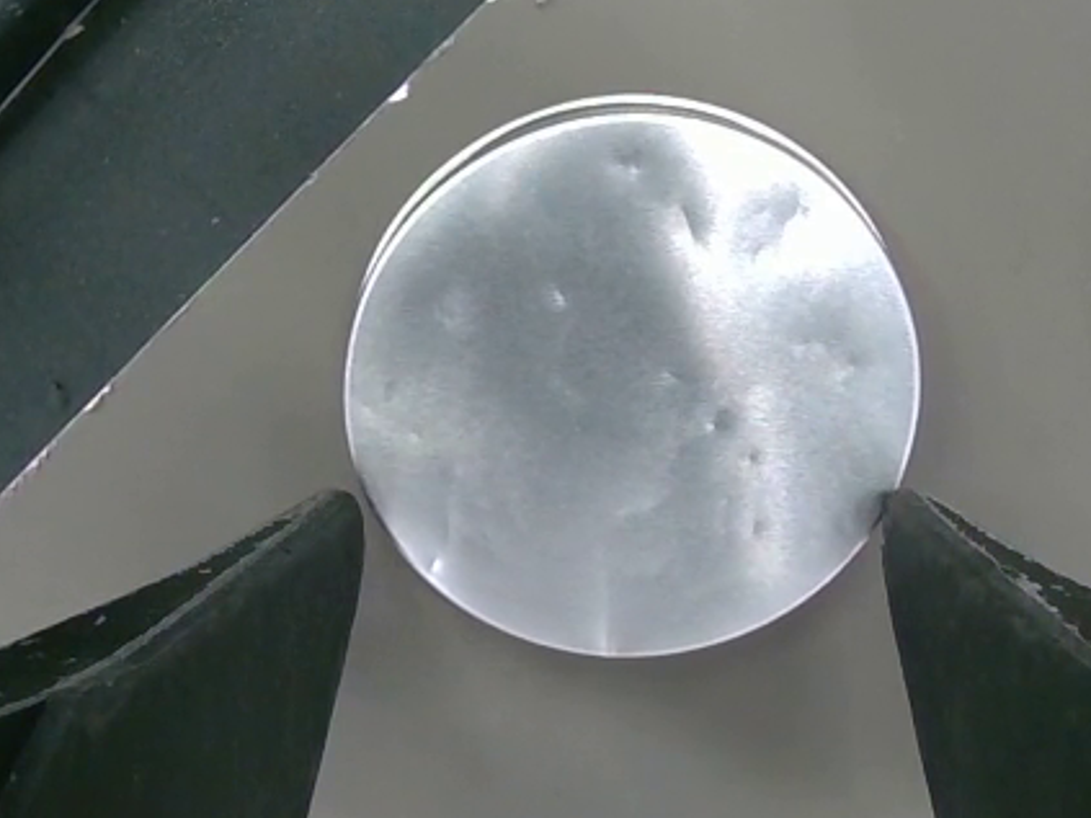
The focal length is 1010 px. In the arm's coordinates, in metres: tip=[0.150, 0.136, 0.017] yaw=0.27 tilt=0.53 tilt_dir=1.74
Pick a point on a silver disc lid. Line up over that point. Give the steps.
Silver disc lid: at (635, 352)
Going straight down, the gripper lands at: (619, 521)
Gap right in the image ~ 0.002 m
Gap up in the image ~ 0.026 m
Image right, in the arm's axes = (cos(yaw), sin(yaw)) = (cos(0.27), sin(0.27)) = (0.964, 0.267)
Image up, in the arm's axes = (-sin(yaw), cos(yaw)) = (-0.267, 0.964)
Move = gap right * image right + gap up * image up = 0.002 * (0.964, 0.267) + 0.026 * (-0.267, 0.964) = (-0.005, 0.026) m
New position = tip + move = (0.150, 0.136) + (-0.005, 0.026) = (0.145, 0.162) m
Distance to move = sqrt((-0.005)**2 + 0.026**2) = 0.026 m
Lined up to begin with (within 0.02 m)? 0.026 >= 0.02, so no
